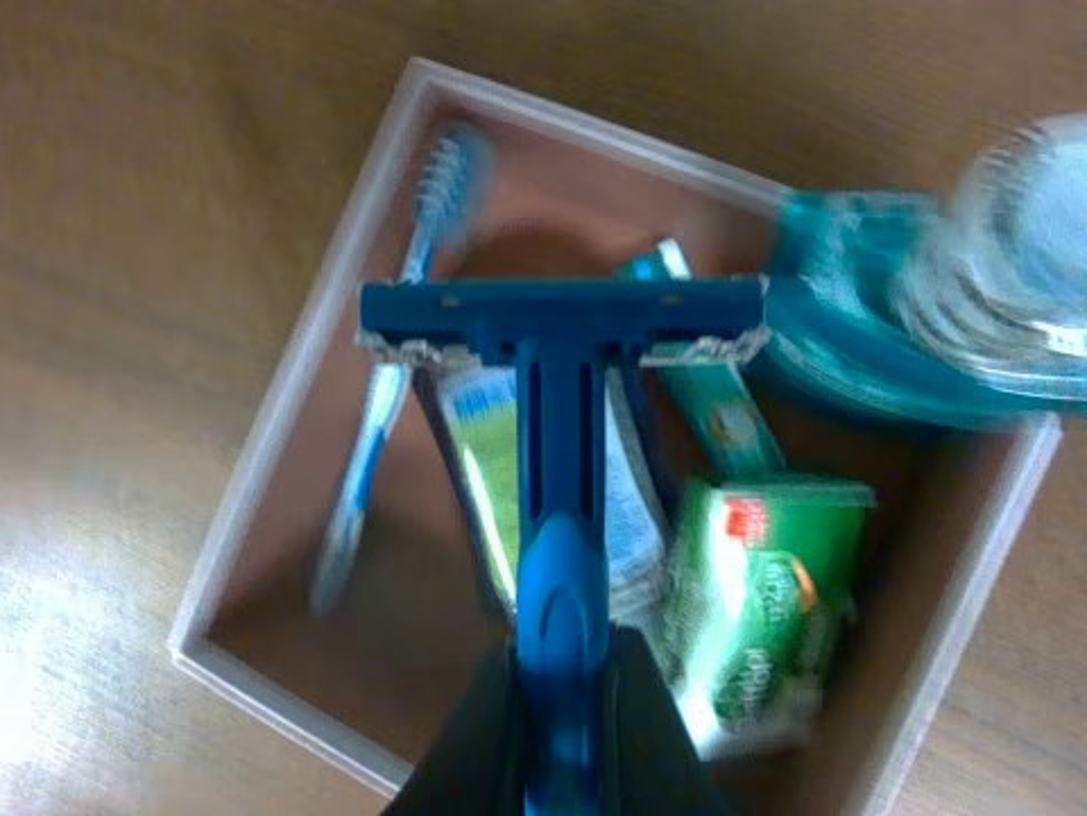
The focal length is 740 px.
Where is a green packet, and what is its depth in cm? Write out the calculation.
Pixel: (768, 536)
Edges: (666, 601), (838, 630)
Size in the image = sqrt((838 - 666)^2 + (630 - 601)^2) = 174 px
True size ≈ 5.3 cm
Depth = focal length * true size / size in the image = 740 * 5.3 / 174 = 22.5 cm
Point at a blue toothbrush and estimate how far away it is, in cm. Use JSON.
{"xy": [456, 173], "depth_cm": 22.8}
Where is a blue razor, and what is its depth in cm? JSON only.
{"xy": [562, 329], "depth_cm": 8.6}
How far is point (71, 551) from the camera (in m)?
0.335
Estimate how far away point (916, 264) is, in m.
0.123
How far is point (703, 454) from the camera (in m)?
0.275
